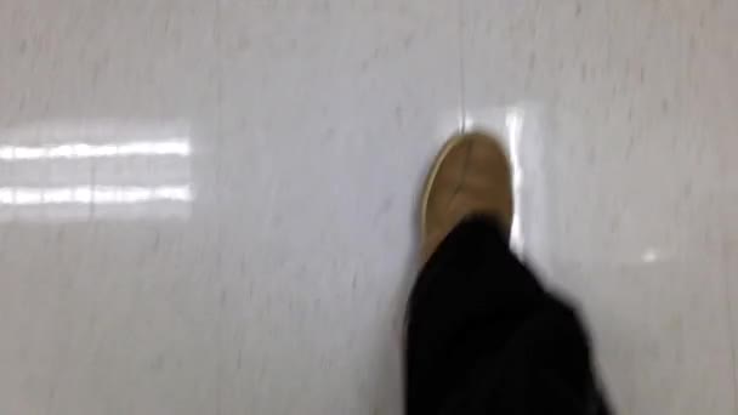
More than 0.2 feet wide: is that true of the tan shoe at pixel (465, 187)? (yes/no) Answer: Yes
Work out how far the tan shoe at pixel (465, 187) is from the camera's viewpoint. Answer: About 5.3 feet
